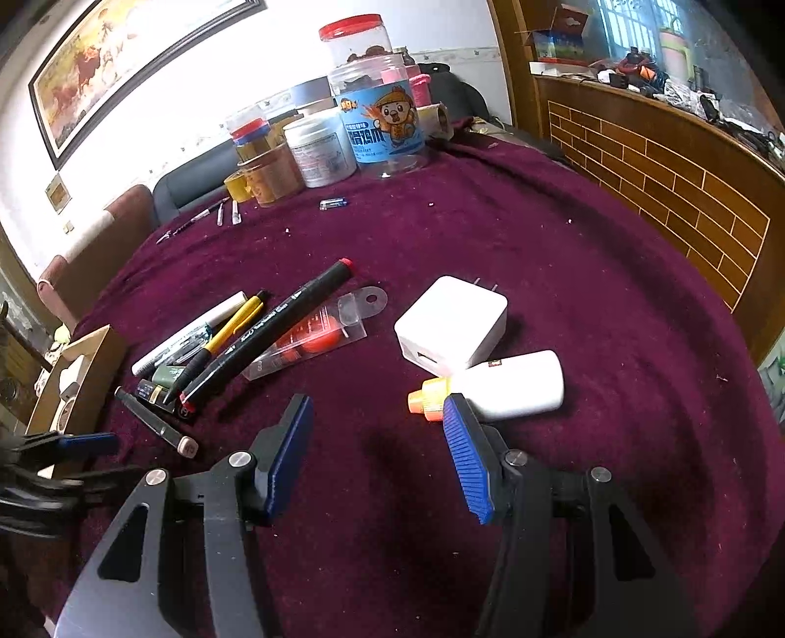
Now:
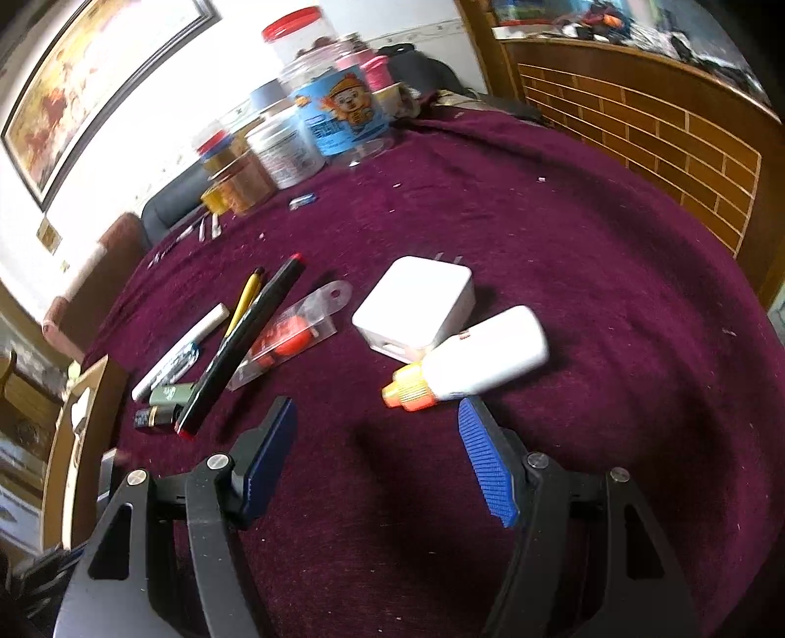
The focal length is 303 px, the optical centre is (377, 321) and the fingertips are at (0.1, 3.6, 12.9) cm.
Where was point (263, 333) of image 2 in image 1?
[293, 327]
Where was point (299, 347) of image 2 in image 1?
[327, 345]
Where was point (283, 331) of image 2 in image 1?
[313, 327]
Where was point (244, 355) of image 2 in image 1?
[267, 346]
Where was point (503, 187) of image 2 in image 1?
[533, 223]
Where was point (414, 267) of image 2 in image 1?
[456, 288]
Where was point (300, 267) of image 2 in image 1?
[347, 270]
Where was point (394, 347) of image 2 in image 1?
[428, 360]
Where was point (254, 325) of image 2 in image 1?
[286, 319]
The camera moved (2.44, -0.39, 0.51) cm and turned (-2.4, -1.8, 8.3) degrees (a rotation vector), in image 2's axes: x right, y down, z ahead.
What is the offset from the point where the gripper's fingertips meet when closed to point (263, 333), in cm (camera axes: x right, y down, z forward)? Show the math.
Match in image 1: (293, 327)
Lens distortion: too large to triangulate
Estimated depth ~ 18.2 cm
Right of the camera ~ -7.2 cm
Down from the camera ~ 0.7 cm
Offset = (right, down, depth) - fingertips = (-7.2, 0.7, 18.2) - (0.1, 3.6, 12.9) = (-7.3, -2.9, 5.3) cm
Would closing now pinch that exact spot? no
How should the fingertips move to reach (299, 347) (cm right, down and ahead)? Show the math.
Match in image 1: (327, 345)
Lens distortion: small
Corrected for the turn = (327, 345) rotated by (2.4, 1.8, -8.3) degrees = (340, 338)
Shift in x = 340 - 299 = 41 px
Pixels from centre = 340 - 377 = -37 px
Depth = (focal length * move right - pixels from centre * move ahead) / shift = (303 * 2.44 - (-37) * 0.51) / 41 = (739.32 - (-18.87)) / 41 = 758.19 / 41 = 18.5 cm
Right of the camera = (x - centre x) * depth / focal length = (299 - 377) * 18.5 / 303 = -4.8 cm
Down from the camera = (y - centre y) * depth / focal length = (347 - 321) * 18.5 / 303 = 1.6 cm
Offset = (right, down, depth) - fingertips = (-4.8, 1.6, 18.5) - (0.1, 3.6, 12.9) = (-4.9, -2.0, 5.6) cm
Would closing now pinch that exact spot? no
